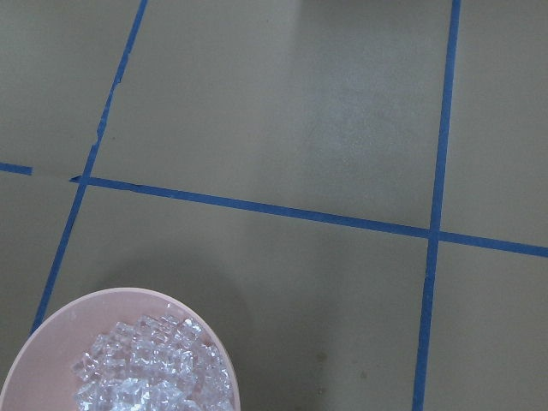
Operator: depth of pixel column 44, row 216
In m, please. Leave out the unit.
Robot: 0.469
Operator: depth of pixel column 8, row 355
In m, please. Leave out the unit.
Robot: 0.428
Operator: depth of pixel column 148, row 374
In m, please. Leave out the unit.
Robot: 0.370
Operator: depth of pixel column 20, row 207
In m, please. Leave out the unit.
Robot: 0.475
Operator: depth of pixel column 223, row 318
In m, please. Leave out the unit.
Robot: 0.417
Operator: depth of pixel column 266, row 96
In m, please. Leave out the unit.
Robot: 0.482
Operator: Checking: how far is pixel column 116, row 313 from my camera right now? In m, please. Leave out the unit.
Robot: 0.379
